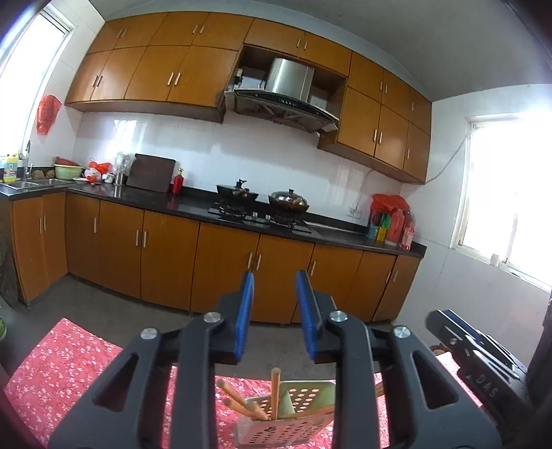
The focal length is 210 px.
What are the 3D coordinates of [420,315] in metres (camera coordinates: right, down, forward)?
(1.355, 0.838, 1.505)

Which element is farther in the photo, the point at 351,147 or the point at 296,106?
the point at 351,147

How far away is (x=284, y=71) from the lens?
4.478ft

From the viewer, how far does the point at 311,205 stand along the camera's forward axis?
1.965 m

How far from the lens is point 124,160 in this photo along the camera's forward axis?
144.5 centimetres

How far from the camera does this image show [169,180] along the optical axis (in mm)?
1615

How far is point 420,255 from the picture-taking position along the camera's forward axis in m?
1.661

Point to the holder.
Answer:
[294, 413]

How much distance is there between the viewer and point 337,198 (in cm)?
200.2

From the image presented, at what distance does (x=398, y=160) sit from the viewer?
165.6 cm

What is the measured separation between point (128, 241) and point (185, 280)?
47.8 centimetres

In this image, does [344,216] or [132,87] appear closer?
[132,87]

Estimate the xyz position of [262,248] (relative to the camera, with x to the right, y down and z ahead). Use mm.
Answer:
(-81, 149, 1350)

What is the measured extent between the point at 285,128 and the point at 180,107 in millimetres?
928

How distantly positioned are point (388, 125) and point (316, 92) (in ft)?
2.467

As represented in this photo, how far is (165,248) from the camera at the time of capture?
122.5 cm

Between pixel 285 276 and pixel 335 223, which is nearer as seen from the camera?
pixel 285 276

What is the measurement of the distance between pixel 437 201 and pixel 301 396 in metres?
2.098
